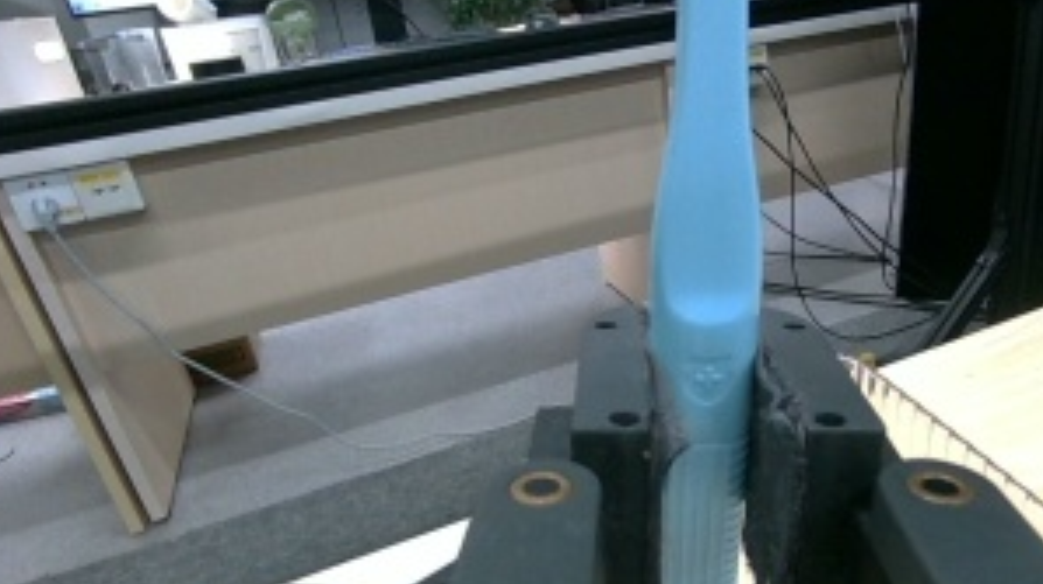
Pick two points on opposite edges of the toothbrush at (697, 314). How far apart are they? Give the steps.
Physical size ~ 1.3 cm
Endpoints: (649, 314), (761, 314)
Size in the image = 761 - 649 = 112 px
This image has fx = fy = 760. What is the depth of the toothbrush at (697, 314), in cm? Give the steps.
Distance from the camera = focal length * physical size / size in the image = 760 * 1.3 / 112 = 8.8 cm
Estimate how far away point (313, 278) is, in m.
1.440
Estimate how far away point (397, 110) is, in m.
1.375
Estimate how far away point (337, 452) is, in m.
1.706
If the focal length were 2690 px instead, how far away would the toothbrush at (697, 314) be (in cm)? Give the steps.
Distance from the camera = focal length * physical size / size in the image = 2690 * 1.3 / 112 = 31.2 cm
